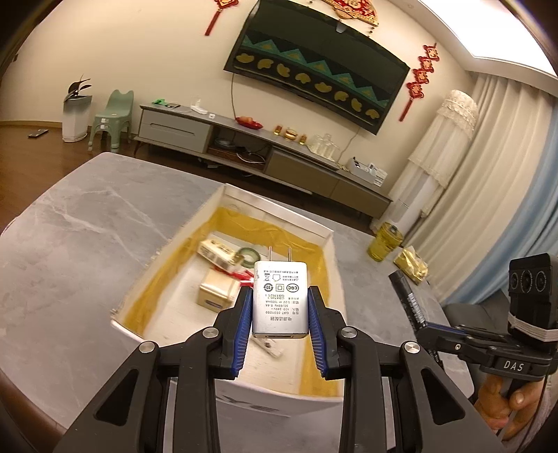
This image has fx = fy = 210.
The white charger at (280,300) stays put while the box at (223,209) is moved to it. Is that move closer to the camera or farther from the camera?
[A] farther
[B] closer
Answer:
[B]
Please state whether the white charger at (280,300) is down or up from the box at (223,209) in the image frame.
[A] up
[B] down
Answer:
[B]
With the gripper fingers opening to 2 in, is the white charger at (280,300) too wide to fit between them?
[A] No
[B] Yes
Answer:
[A]
